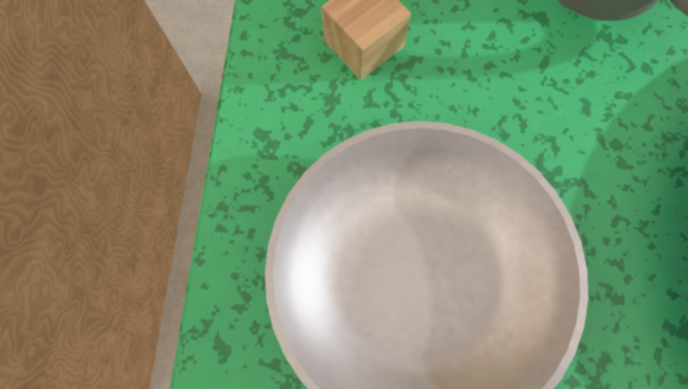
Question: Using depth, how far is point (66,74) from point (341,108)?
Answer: 54.7 centimetres

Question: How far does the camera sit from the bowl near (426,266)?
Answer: 22.2 centimetres

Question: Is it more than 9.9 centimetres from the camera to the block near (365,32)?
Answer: Yes

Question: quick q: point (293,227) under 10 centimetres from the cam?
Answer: No

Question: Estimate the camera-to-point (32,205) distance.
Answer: 61.1 centimetres

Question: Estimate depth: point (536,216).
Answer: 21.4 centimetres

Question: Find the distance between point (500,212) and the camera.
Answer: 22.2 centimetres

